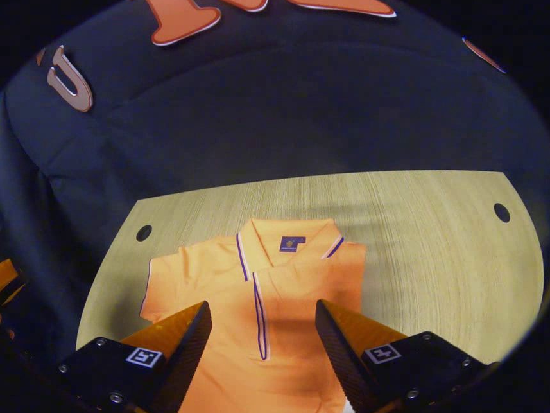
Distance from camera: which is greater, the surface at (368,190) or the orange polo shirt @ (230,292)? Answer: The surface at (368,190).
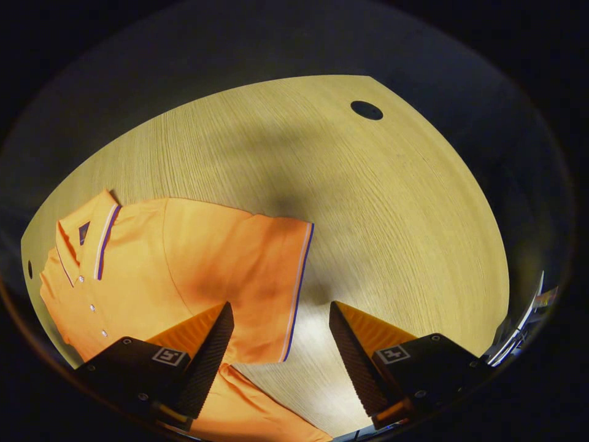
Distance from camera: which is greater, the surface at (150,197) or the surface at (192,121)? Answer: The surface at (192,121).
